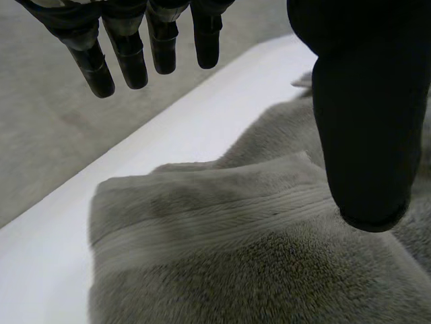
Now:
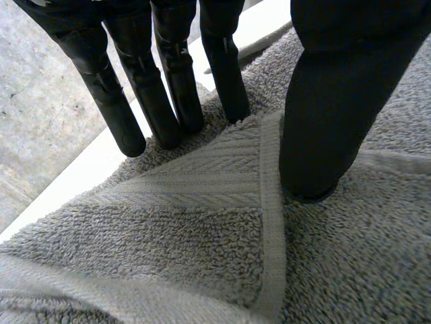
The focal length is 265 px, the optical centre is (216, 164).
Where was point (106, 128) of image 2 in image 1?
[162, 112]
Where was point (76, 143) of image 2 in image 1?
[135, 120]
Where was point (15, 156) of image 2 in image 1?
[87, 122]
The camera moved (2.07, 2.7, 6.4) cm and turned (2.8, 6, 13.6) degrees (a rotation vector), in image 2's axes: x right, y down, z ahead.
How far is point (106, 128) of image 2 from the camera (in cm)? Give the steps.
Match in image 1: (162, 112)
Lens distortion: small
Corrected for the turn = (162, 112) rotated by (-2.8, -6, -13.6) degrees = (124, 142)
Parallax in x = 124 - 106 = 18 px
Pixels from centre = 124 - 216 = -92 px
Depth = (focal length * move right - pixels from centre * move ahead) / parallax = (265 * 2.07 - (-92) * 6.4) / 18 = (548.55 - (-588.8)) / 18 = 1137.35 / 18 = 63.2 cm
